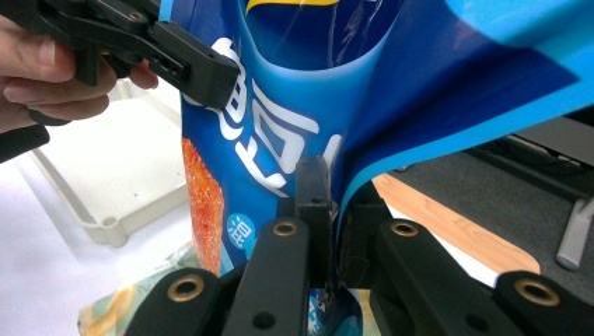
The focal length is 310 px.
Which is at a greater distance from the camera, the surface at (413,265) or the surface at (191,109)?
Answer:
The surface at (191,109).
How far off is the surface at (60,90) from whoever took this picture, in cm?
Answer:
17.1 centimetres.
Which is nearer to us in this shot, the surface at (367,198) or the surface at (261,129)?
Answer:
The surface at (367,198).
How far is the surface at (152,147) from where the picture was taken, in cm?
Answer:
47.9 centimetres.
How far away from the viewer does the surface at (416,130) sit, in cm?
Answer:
6.7 centimetres.
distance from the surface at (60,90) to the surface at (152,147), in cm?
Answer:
32.2 centimetres.
